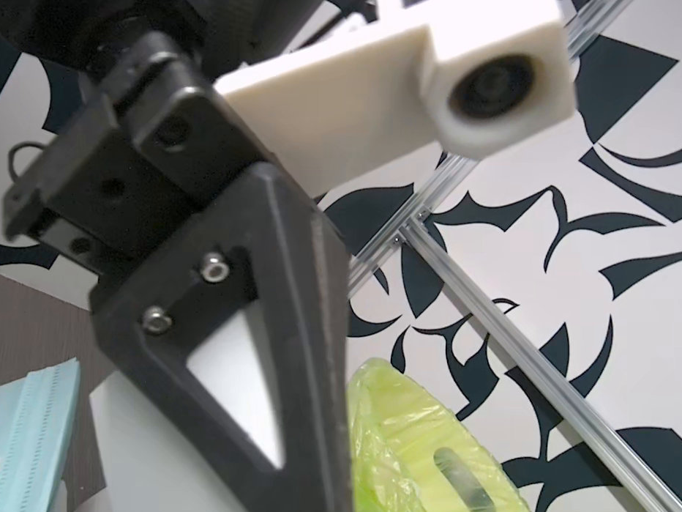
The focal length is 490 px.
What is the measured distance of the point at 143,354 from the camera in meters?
0.118

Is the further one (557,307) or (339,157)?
(557,307)

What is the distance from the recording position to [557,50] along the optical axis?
0.404 ft

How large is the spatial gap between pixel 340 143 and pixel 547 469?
632 millimetres

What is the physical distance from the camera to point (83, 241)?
0.131 metres

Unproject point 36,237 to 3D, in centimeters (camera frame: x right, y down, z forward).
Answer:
(-8.3, -0.5, 12.4)

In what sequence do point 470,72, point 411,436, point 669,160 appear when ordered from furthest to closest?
point 669,160 > point 411,436 > point 470,72

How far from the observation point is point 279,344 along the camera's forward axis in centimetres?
10.7

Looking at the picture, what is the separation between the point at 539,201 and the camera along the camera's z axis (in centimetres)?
80.5

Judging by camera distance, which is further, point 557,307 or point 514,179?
point 514,179

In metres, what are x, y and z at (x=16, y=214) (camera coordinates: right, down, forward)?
(-0.085, -0.010, 0.119)

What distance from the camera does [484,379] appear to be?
74.7 centimetres

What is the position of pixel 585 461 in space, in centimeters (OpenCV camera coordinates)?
(29.0, 23.4, 62.5)

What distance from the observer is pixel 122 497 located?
12.0 cm

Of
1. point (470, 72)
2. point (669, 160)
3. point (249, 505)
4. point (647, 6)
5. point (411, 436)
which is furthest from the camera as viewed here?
point (647, 6)

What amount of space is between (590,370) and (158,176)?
0.666m

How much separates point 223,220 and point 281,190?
1.6cm

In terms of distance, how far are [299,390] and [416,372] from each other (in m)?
0.747

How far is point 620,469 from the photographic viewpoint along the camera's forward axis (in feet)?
1.888

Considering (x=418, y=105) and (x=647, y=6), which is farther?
(x=647, y=6)

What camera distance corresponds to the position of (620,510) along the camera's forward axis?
0.584 metres

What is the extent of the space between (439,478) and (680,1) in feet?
2.321
